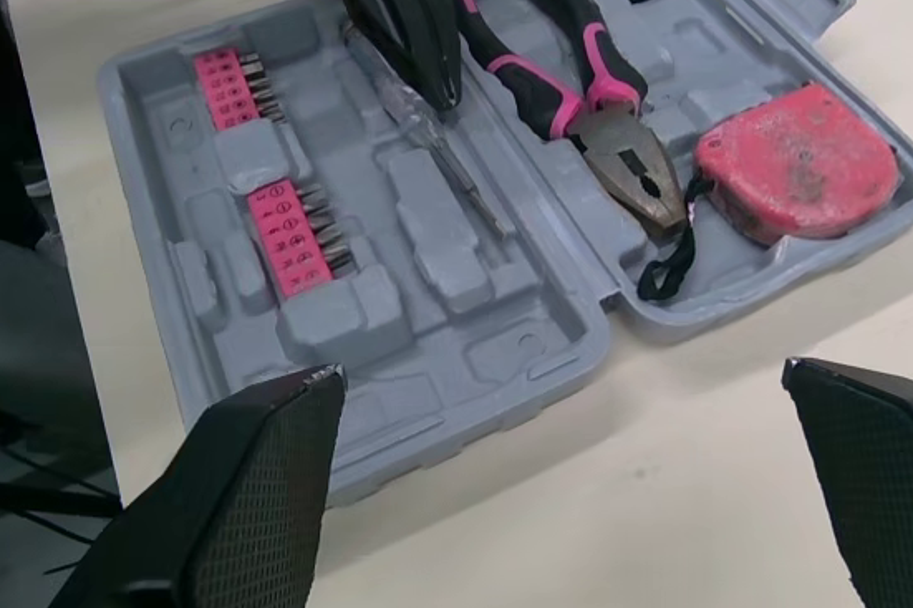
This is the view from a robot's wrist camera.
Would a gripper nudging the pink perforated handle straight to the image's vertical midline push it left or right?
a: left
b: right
b
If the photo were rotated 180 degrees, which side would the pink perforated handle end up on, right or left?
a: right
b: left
a
